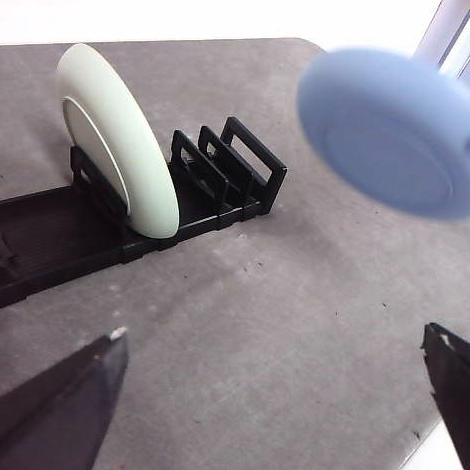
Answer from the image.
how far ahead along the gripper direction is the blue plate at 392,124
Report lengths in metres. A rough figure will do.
The blue plate at 392,124: 0.27 metres.
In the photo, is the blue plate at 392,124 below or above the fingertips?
The blue plate at 392,124 appears above the fingertips in the photo.
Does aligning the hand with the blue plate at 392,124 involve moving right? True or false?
true
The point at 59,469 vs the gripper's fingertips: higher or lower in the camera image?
The point at 59,469 is lower in the camera image.
